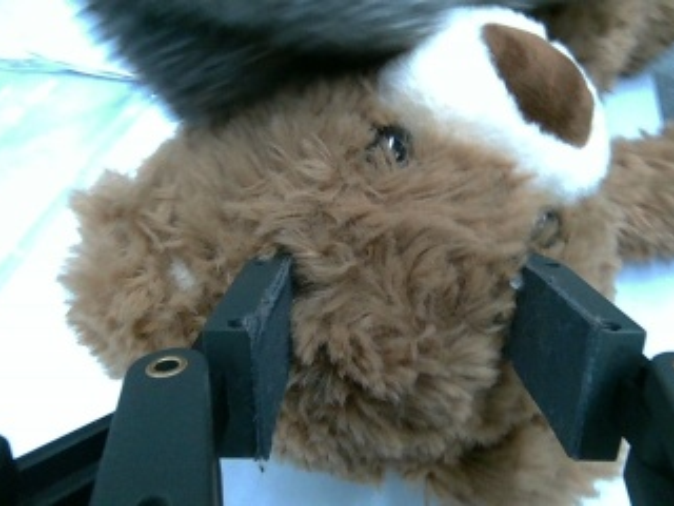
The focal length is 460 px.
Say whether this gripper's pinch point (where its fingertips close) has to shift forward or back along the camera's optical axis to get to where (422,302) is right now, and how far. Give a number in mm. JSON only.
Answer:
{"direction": "back", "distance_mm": 28}

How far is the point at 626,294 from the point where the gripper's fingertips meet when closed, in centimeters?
12.4

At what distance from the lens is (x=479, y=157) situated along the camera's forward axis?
8.7 cm

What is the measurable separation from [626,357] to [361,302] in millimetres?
43

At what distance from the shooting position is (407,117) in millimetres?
88

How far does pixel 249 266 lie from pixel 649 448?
2.68 inches

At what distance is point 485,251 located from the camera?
3.27 inches

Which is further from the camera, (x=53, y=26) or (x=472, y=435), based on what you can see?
(x=53, y=26)

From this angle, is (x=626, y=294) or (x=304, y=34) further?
(x=626, y=294)

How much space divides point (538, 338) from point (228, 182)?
0.220ft

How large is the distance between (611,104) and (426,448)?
240mm

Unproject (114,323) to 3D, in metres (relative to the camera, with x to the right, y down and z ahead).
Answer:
(-0.044, 0.014, 0.093)

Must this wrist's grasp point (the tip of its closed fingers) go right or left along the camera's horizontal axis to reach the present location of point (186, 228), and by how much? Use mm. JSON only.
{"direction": "left", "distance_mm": 47}

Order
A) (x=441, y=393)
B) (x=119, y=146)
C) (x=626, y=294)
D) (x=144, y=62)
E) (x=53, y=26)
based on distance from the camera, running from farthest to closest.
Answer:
1. (x=53, y=26)
2. (x=119, y=146)
3. (x=626, y=294)
4. (x=144, y=62)
5. (x=441, y=393)

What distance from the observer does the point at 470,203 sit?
0.279 ft

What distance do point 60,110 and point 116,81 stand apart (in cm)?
3.9

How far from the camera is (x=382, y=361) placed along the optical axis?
82mm

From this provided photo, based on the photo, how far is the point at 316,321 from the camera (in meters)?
0.086

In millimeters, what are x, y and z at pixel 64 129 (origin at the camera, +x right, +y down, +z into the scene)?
(-164, -75, 281)

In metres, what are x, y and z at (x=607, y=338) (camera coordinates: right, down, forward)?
(0.038, 0.012, 0.062)

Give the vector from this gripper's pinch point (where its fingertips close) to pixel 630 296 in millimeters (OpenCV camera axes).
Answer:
(104, 11, 68)

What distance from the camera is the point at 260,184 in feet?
0.304

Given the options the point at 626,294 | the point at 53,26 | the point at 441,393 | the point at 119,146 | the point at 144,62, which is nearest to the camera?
the point at 441,393

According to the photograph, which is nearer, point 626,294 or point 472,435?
point 472,435

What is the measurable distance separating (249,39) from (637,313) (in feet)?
0.570

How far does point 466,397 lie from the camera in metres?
0.082

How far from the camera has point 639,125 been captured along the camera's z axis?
232 mm
